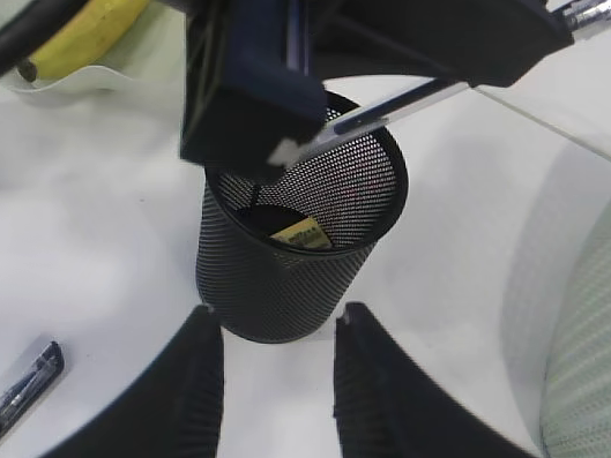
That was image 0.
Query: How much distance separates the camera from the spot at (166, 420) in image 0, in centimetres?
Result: 7.7
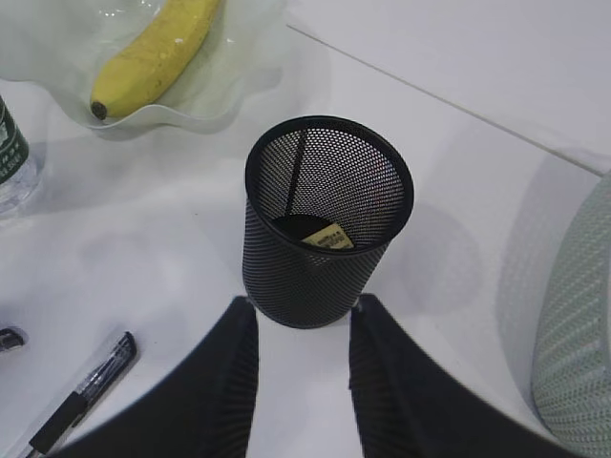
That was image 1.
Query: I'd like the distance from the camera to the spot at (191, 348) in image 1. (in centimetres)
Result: 27.3
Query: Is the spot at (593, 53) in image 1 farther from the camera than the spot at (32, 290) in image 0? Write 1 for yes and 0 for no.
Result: 1
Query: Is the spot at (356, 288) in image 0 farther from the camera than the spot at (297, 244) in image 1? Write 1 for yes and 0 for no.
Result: 1
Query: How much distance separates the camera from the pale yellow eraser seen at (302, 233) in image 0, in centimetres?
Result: 30.8
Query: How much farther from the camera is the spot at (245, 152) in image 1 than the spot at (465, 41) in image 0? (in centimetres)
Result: 21.2
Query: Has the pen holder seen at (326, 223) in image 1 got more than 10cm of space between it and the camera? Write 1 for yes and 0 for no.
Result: 1
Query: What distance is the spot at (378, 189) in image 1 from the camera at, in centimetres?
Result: 26.1
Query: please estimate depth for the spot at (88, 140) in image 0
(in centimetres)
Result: 33.2
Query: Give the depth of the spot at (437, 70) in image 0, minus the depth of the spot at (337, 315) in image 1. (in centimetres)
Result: -12.7
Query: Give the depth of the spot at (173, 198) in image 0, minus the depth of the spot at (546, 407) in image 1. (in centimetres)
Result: 5.9
